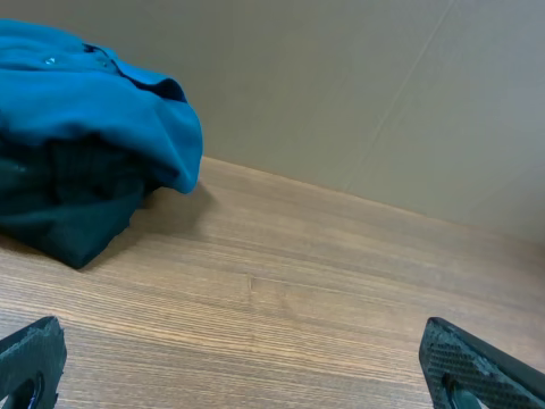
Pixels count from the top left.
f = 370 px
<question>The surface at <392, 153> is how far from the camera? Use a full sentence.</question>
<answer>Along the camera's viewing axis, the surface at <392, 153> is 63.9cm out.</answer>
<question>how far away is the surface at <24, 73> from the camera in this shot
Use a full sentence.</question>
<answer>The surface at <24, 73> has a depth from the camera of 30.9cm.</answer>
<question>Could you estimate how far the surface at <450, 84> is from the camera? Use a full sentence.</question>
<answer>Judging by eye, the surface at <450, 84> is 58.6cm from the camera.</answer>
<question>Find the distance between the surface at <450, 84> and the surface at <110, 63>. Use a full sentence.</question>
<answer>Measured in 3D, the distance from the surface at <450, 84> to the surface at <110, 63> is 49.3cm.</answer>
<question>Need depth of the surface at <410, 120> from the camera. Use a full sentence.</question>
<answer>The distance from the camera to the surface at <410, 120> comes out to 61.1cm.</answer>
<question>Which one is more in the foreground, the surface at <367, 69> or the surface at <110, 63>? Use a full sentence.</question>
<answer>Of the surface at <110, 63> and the surface at <367, 69>, the one nearer the lens is the surface at <110, 63>.</answer>
